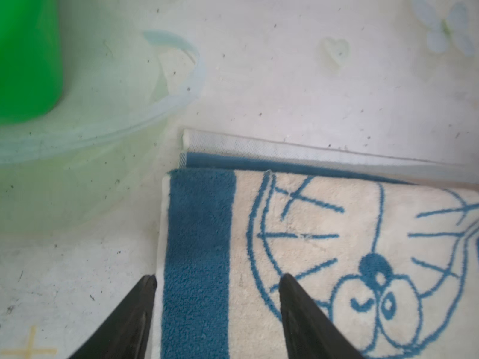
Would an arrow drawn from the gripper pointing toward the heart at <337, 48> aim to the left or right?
right

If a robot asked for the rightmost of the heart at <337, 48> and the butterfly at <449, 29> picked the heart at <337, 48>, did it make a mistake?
yes

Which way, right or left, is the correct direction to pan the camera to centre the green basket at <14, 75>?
left

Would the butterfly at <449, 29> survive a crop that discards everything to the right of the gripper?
no

